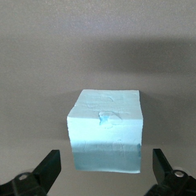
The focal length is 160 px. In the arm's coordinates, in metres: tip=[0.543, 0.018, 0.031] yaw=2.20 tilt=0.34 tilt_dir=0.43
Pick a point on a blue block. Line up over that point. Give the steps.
Blue block: pixel (106, 130)
Spot straight below the gripper: (110, 138)
Error right in the picture ≈ 0.004 m
Error up in the picture ≈ 0.054 m
Picture right, in the arm's axes = (cos(yaw), sin(yaw)) = (cos(2.20), sin(2.20)) = (-0.589, 0.808)
Picture up, in the arm's axes = (-sin(yaw), cos(yaw)) = (-0.808, -0.589)
Move = error right × picture right + error up × picture up = 0.004 × (-0.589, 0.808) + 0.054 × (-0.808, -0.589) = (-0.046, -0.029) m
Goal = tip + move = (0.543, 0.018) + (-0.046, -0.029) = (0.497, -0.011) m
Distance to move = √((-0.046)² + (-0.029)²) = 0.054 m
Already lined up (within 0.02 m)? 0.054 ≥ 0.02, so no
